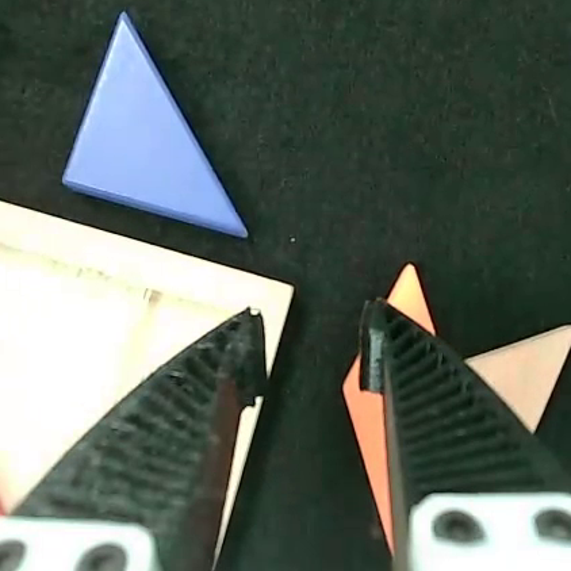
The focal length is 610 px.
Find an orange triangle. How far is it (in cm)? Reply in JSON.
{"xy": [407, 297], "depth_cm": 14.8}
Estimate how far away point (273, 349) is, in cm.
15.0
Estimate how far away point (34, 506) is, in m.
0.08
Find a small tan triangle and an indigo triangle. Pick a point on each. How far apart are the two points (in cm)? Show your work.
Small tan triangle: at (521, 370), depth ≈ 14.7 cm
Indigo triangle: at (137, 157), depth ≈ 15.4 cm
Difference across the image ≈ 10.7 cm
Depth difference = 15.4 - 14.7 = 0.7 cm
Straight-line distance = √(difference across the image² + depth difference²) = √(10.7² + 0.7²) = 10.7 cm
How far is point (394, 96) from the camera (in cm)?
16.5
